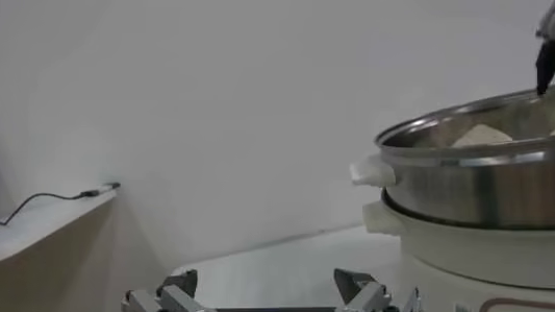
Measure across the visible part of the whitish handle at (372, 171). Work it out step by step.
True span ~ 5.0 cm
Edge pixels: (351, 171), (394, 171)
Apparent span = 394 - 351 = 43 px
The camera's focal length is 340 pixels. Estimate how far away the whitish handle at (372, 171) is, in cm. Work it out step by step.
Distance = focal length * true span / apparent span = 340 * 5.0 / 43 = 39.5 cm
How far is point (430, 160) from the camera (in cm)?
31.4
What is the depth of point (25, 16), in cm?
71.0
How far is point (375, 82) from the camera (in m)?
0.681
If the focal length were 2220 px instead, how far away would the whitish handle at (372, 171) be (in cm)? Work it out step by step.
Distance = focal length * true span / apparent span = 2220 * 5.0 / 43 = 258.1 cm
